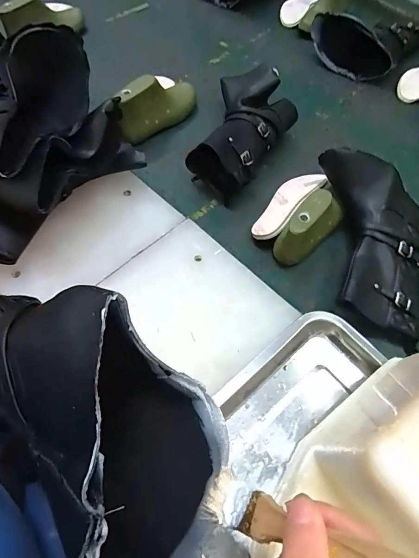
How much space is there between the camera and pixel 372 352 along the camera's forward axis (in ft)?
1.28

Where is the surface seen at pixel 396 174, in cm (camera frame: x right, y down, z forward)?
(27.8, -15.6, 51.4)

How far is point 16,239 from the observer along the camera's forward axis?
16.32 inches

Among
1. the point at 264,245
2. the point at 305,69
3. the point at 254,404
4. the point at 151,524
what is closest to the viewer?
the point at 151,524

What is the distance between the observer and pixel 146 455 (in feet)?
1.04

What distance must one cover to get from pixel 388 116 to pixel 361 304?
0.48m

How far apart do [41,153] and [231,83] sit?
0.40m

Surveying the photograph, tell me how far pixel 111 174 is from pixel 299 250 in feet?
0.96

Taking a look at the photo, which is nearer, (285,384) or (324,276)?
(285,384)

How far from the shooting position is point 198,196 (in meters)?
0.58

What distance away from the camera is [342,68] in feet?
2.46

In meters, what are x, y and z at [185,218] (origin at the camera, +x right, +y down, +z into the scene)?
(-0.035, -0.086, 0.491)

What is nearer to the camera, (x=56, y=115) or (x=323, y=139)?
(x=56, y=115)

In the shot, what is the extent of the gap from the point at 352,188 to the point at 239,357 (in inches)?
11.93

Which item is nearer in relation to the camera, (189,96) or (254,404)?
(254,404)

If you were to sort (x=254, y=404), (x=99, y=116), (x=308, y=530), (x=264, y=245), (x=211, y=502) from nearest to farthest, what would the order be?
1. (x=308, y=530)
2. (x=211, y=502)
3. (x=254, y=404)
4. (x=99, y=116)
5. (x=264, y=245)

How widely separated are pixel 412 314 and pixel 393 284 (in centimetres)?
4.7

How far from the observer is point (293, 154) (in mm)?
621

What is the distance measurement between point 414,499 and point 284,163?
0.53 metres

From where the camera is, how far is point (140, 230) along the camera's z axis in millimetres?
479

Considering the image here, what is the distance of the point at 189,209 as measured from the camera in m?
0.56

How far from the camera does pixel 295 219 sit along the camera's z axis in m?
0.46

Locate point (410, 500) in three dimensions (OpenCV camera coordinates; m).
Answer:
(0.115, 0.127, 0.197)
